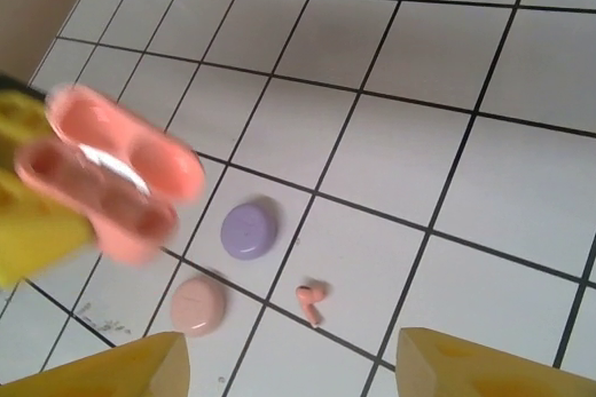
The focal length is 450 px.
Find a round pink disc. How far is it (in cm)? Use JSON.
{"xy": [198, 302], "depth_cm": 37.4}
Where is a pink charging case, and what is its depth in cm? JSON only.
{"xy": [133, 221], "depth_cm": 16.0}
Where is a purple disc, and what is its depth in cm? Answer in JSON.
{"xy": [250, 227], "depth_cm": 37.8}
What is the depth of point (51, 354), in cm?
45.1
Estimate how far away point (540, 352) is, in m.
0.28
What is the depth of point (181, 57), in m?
0.53
